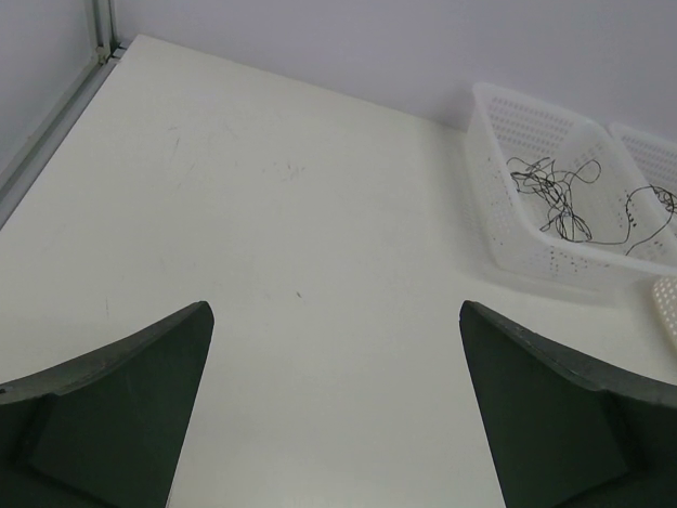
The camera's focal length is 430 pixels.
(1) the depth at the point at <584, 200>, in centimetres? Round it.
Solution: Roughly 73 centimetres
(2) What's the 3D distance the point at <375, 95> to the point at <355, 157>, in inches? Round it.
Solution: Roughly 7 inches
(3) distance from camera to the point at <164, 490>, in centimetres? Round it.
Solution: Roughly 11 centimetres
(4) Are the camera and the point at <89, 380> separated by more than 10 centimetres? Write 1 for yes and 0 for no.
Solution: 0
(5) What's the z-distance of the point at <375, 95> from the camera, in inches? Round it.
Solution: Roughly 30 inches
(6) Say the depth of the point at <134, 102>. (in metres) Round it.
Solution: Roughly 0.58 metres
